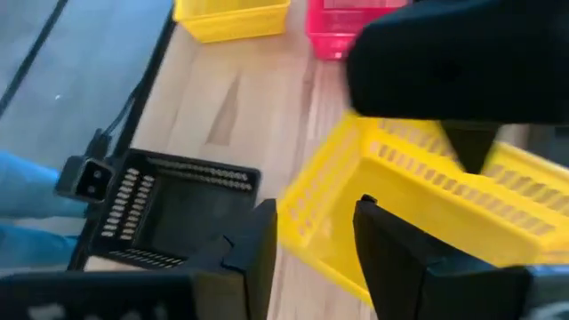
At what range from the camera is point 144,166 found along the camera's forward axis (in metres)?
0.325

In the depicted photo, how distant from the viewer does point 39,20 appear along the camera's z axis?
1820 millimetres

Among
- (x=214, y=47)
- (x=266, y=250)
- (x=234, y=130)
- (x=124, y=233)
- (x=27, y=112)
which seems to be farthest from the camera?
(x=27, y=112)

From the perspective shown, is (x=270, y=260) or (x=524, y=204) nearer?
(x=270, y=260)

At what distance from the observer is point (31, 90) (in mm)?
1606

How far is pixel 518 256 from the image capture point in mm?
270

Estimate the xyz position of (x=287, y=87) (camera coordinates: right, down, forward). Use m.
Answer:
(-0.003, -0.097, 0.382)

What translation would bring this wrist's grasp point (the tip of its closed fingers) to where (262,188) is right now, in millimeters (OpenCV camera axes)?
(-42, 12, 226)

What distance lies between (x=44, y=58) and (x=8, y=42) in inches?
12.56

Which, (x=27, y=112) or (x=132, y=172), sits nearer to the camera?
(x=132, y=172)

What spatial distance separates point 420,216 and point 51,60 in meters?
2.157

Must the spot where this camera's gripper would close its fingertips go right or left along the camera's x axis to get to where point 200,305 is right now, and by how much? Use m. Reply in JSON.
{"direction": "left", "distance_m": 0.022}

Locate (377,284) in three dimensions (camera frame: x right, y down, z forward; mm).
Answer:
(26, 36, 85)

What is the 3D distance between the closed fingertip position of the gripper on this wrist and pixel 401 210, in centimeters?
22.1

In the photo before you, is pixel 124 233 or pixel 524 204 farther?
pixel 124 233

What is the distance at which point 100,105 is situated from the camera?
4.928 ft

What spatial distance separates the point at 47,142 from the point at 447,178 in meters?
1.822

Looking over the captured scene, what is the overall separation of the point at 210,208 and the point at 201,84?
176mm

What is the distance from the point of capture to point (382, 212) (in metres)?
0.092

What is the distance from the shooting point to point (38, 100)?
157.1cm

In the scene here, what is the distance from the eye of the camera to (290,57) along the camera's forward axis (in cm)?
40.0

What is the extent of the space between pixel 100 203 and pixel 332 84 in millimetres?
317

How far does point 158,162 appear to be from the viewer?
0.316m

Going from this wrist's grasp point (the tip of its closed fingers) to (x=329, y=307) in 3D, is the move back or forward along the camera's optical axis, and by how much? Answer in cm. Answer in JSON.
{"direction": "forward", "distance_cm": 17.5}

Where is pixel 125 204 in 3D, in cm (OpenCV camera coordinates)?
(-17.8, 4.6, 31.3)

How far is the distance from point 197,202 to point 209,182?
0.027 meters

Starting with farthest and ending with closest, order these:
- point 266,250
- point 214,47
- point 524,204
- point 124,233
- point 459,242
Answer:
point 214,47
point 124,233
point 459,242
point 524,204
point 266,250
